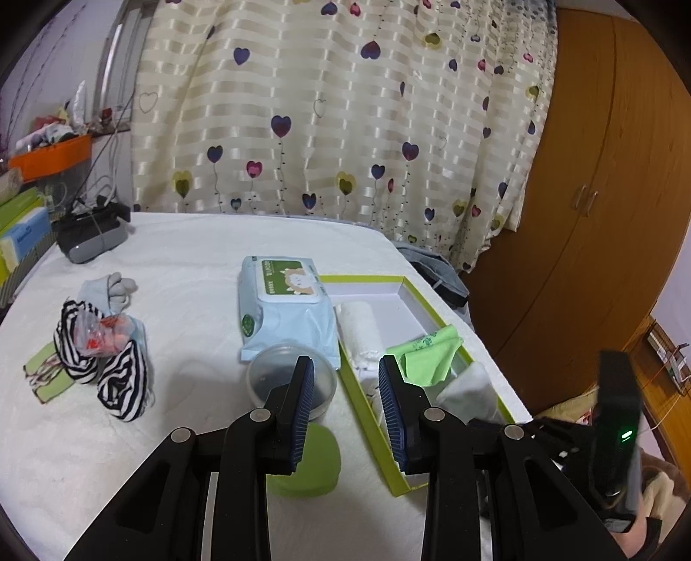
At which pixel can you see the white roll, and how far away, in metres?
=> x=358, y=329, 0.300 m
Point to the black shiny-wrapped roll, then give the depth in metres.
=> not found
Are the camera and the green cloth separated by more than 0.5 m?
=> no
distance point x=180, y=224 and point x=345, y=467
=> approximately 0.502 m
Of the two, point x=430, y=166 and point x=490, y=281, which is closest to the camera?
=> point x=430, y=166
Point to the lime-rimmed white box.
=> x=400, y=311
